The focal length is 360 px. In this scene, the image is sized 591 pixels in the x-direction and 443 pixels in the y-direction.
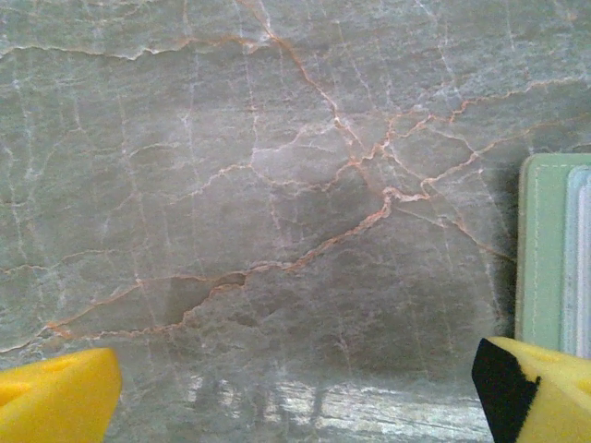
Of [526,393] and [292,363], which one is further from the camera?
[292,363]

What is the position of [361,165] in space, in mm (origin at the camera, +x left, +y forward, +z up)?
(-23, 117, 18)

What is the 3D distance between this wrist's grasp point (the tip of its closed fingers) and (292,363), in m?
0.03

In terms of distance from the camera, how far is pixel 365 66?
11.7cm

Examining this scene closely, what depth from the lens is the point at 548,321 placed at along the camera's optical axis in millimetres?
113

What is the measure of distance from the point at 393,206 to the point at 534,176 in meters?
0.04

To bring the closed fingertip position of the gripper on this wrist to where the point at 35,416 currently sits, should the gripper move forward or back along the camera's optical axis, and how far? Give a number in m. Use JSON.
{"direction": "back", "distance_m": 0.028}

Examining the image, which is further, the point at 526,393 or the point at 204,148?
the point at 204,148

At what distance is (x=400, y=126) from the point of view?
11.6 centimetres

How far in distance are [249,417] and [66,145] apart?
114mm

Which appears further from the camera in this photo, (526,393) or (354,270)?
(354,270)

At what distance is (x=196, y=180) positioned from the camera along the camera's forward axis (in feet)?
0.40

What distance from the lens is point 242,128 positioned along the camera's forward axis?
12.1 cm

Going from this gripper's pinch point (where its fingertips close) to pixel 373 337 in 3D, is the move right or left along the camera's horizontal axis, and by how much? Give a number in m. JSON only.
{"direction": "right", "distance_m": 0.026}

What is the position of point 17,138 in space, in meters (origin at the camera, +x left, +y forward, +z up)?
(0.097, 0.128, 0.030)

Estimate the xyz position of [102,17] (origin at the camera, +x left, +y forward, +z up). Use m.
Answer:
(0.065, 0.124, 0.071)

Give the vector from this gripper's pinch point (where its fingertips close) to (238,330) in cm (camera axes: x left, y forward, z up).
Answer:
(1.9, 2.9, -0.2)

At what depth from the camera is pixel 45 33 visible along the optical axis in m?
0.13

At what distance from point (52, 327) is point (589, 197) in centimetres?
18.4

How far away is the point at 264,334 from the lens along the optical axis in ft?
0.40

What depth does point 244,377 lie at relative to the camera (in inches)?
4.83

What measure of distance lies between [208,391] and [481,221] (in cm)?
10.7

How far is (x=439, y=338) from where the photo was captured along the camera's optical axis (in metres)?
0.12

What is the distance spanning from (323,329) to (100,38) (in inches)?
4.94
